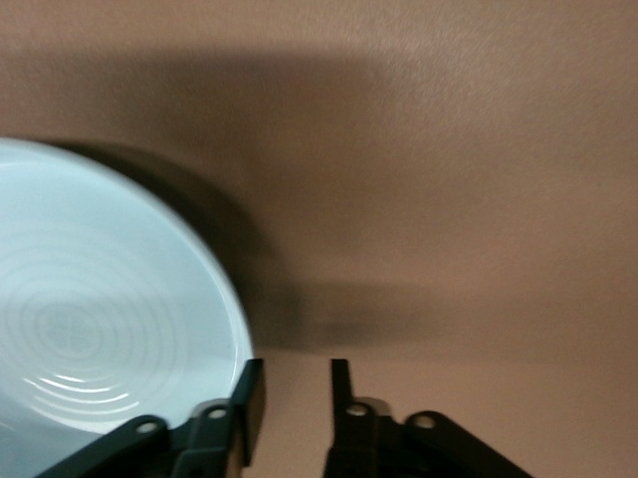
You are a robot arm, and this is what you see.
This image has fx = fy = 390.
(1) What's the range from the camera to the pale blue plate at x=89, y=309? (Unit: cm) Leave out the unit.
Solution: 16.1
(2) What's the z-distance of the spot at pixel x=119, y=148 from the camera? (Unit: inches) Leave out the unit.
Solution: 6.2
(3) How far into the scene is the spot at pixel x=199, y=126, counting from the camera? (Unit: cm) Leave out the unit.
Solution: 15.3
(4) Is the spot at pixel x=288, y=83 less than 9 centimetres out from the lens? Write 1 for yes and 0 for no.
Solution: 0
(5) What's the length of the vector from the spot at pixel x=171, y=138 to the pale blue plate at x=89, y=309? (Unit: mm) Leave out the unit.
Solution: 79
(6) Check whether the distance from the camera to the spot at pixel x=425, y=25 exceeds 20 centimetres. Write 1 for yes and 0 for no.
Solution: 0
